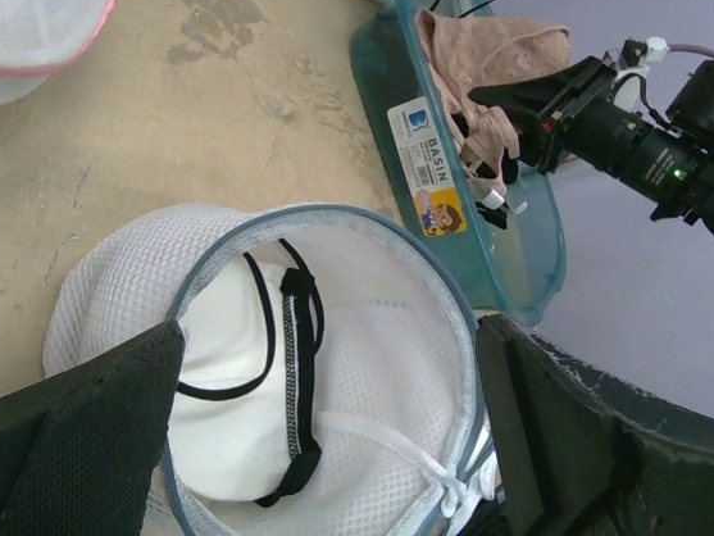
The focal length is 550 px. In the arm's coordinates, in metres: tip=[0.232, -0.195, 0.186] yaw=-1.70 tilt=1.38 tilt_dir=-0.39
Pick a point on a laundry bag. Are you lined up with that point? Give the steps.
Laundry bag: at (398, 475)
Where the gripper would land if lowered vertically: (33, 385)
Error right in the picture ≈ 0.127 m
Error up in the picture ≈ -0.036 m
Picture right, in the arm's axes = (cos(yaw), sin(yaw)) = (cos(-1.70), sin(-1.70)) = (-0.129, -0.992)
Picture up, in the arm's axes = (-sin(yaw), cos(yaw)) = (0.992, -0.129)
Move = error right × picture right + error up × picture up = 0.127 × (-0.129, -0.992) + (-0.036) × (0.992, -0.129) = (-0.052, -0.121) m
Goal = tip + move = (0.232, -0.195) + (-0.052, -0.121) = (0.180, -0.316) m
Distance to move = √((-0.052)² + (-0.121)²) = 0.132 m
Lined up (within 0.02 m)? 0.132 ≥ 0.02, so no
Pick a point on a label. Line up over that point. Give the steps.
Label: at (424, 160)
Where the gripper would land if lowered vertically: (33, 385)
Error right in the picture ≈ 0.262 m
Error up in the picture ≈ 0.225 m
Picture right, in the arm's axes = (cos(yaw), sin(yaw)) = (cos(-1.70), sin(-1.70)) = (-0.129, -0.992)
Picture up, in the arm's axes = (-sin(yaw), cos(yaw)) = (0.992, -0.129)
Move = error right × picture right + error up × picture up = 0.262 × (-0.129, -0.992) + 0.225 × (0.992, -0.129) = (0.189, -0.289) m
Goal = tip + move = (0.232, -0.195) + (0.189, -0.289) = (0.421, -0.484) m
Distance to move = √(0.189² + (-0.289)²) = 0.345 m
Lined up before the move (within 0.02 m)? 0.345 ≥ 0.02, so no
